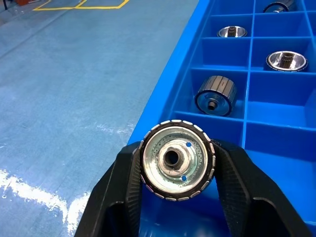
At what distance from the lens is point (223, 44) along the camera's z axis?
20.9cm

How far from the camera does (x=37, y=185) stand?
185 millimetres

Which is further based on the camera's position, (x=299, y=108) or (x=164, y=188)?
(x=299, y=108)

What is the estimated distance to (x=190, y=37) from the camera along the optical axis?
187 millimetres

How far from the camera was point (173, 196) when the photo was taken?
8.9 cm

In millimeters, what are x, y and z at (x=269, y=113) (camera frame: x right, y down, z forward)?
(104, -6, 180)

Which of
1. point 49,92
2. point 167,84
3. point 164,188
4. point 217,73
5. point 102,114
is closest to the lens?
point 164,188

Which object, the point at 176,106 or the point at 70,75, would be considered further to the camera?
the point at 70,75

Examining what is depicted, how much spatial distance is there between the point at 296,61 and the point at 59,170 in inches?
9.89

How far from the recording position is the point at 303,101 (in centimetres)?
17.6

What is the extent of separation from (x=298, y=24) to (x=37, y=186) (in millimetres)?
319

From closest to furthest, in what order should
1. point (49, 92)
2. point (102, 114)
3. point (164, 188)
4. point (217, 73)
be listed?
point (164, 188) → point (217, 73) → point (102, 114) → point (49, 92)

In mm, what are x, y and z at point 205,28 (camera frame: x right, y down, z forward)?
(54, -105, 222)

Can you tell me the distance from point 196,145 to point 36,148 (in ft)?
0.65

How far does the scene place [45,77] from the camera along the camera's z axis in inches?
12.21

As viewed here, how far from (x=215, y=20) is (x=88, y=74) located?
19.4 cm

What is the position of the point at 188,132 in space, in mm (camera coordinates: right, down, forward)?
(15, 6, 96)

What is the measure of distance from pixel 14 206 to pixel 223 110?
0.21 m

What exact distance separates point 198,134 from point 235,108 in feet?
0.36

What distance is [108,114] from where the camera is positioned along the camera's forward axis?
0.23 meters

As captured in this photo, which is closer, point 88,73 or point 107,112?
point 107,112

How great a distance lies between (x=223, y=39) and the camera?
20.7cm

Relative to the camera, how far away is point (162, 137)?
9.8 centimetres
